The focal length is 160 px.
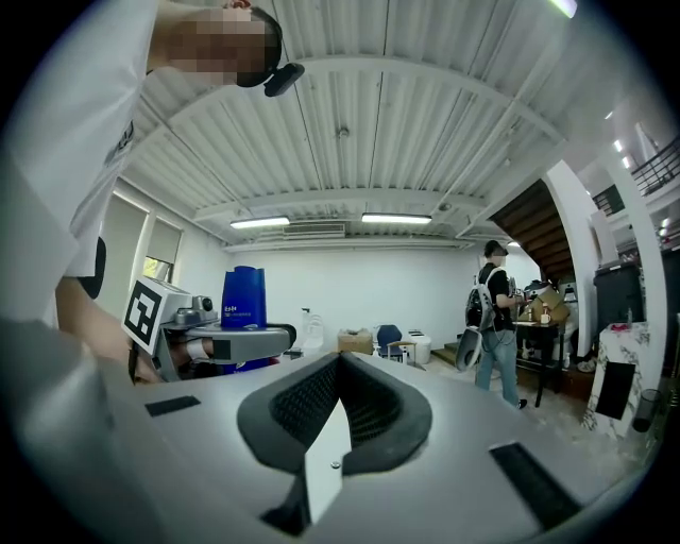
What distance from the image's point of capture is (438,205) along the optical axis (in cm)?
207.1

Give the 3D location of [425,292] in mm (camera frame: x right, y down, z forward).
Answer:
(1971, 503, 3466)

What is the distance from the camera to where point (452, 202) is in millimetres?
2111

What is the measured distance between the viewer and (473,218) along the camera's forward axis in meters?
2.483

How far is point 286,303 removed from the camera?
139.75 inches

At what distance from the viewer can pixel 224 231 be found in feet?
10.774

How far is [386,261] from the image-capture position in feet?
11.913

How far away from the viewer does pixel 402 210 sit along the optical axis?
2.775 m

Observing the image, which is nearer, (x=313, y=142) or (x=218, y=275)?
(x=313, y=142)

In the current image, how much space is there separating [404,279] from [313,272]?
209.0 cm

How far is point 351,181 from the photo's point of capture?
209.7 centimetres

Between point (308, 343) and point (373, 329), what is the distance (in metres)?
1.388

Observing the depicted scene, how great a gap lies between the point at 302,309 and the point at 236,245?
226.6 centimetres

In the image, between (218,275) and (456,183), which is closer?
(456,183)

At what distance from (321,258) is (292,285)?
2.991 feet

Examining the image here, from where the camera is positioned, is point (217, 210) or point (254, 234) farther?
point (254, 234)

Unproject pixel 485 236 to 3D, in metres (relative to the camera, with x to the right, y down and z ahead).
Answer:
(3.294, -0.796, 2.894)

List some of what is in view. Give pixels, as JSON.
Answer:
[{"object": "bottle", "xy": [242, 298]}]
